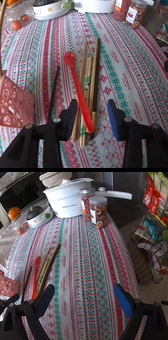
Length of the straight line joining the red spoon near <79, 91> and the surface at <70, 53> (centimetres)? It's about 10 cm.
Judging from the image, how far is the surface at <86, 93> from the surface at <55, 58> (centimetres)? Around 12 cm, point to point.
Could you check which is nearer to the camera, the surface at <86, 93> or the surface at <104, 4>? The nearer one is the surface at <86, 93>.
